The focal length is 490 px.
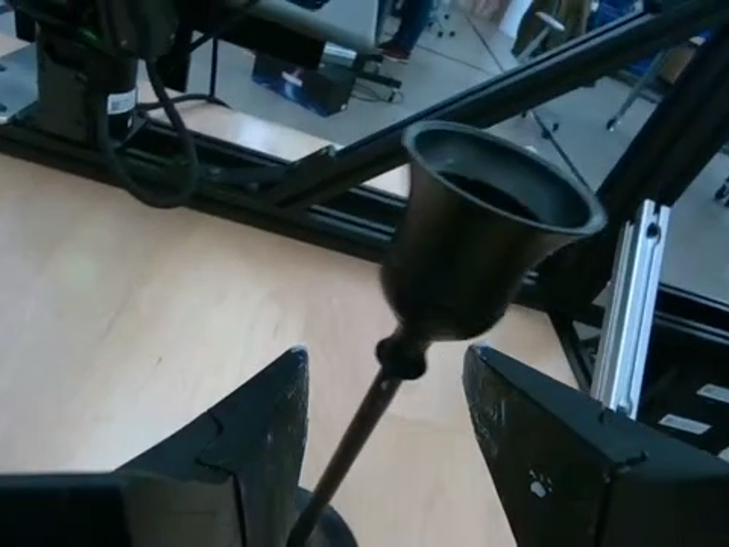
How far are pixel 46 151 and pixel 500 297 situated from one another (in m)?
0.334

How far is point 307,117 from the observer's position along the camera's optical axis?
2.671 metres

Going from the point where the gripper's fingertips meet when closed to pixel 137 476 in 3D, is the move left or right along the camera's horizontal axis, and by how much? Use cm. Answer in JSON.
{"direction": "left", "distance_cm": 2.1}

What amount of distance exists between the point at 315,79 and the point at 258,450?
119.00 inches

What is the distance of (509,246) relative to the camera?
6.6cm

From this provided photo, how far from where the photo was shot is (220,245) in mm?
310

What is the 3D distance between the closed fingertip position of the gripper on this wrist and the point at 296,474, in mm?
31

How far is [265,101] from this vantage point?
2658 millimetres

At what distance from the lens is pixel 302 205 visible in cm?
32.8

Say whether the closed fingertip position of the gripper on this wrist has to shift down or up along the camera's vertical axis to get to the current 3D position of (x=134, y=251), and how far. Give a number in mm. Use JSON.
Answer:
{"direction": "up", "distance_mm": 33}

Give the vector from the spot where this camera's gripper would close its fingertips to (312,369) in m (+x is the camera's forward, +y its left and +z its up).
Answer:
(0.148, 0.032, -0.031)

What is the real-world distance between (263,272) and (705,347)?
0.351 metres

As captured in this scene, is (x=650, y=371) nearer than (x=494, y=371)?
No

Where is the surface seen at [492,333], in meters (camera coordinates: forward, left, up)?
(0.337, -0.086, -0.041)

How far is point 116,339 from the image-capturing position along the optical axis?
228 millimetres

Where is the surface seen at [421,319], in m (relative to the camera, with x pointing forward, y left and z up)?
(0.079, -0.009, -0.007)

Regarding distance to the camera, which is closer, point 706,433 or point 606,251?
point 606,251

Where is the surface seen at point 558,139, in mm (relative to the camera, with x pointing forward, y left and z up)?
(3693, -1416, 987)

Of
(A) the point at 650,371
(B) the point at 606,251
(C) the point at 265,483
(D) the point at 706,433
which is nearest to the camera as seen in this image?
(C) the point at 265,483

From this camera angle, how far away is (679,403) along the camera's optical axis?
16.82 inches

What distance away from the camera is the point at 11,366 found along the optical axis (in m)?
0.199

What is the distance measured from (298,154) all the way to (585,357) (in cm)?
28.7

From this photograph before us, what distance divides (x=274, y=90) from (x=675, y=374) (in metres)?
2.778

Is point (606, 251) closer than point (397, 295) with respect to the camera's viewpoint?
No

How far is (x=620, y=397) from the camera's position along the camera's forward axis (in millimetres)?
308

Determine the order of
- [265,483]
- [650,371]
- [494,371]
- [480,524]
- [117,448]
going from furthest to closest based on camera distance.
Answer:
[650,371]
[480,524]
[117,448]
[494,371]
[265,483]

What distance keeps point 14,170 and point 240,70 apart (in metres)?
2.886
